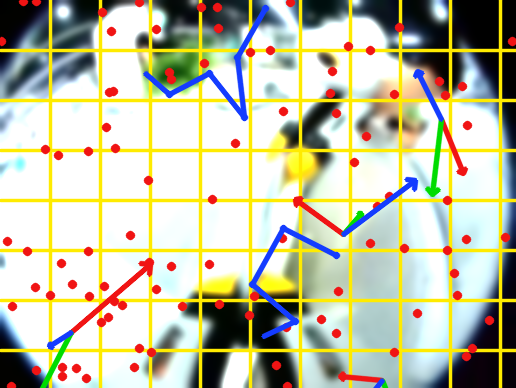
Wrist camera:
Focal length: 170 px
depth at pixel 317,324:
0.049 m.
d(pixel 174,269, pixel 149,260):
0.046 m.
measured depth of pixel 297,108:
0.164 m.
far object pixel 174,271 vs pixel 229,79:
Pixel 229,79.
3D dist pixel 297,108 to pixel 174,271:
0.259 m.
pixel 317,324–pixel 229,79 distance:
1.401 m.
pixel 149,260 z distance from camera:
0.212 m.
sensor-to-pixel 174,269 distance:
0.209 m.
